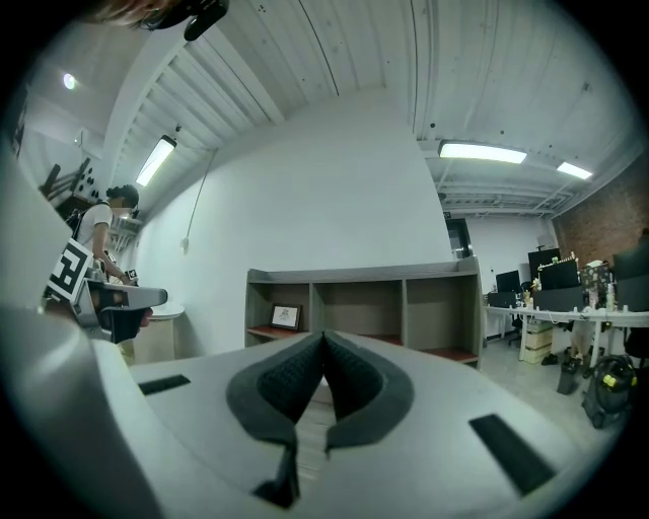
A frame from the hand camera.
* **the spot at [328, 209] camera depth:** 73.6 cm
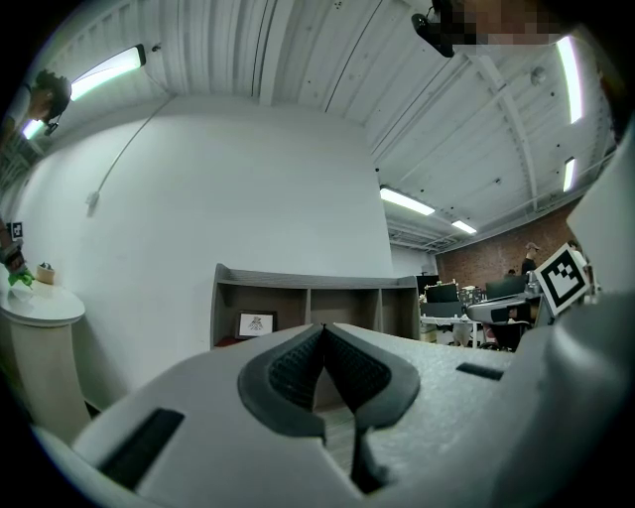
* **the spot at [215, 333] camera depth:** 38.0 cm
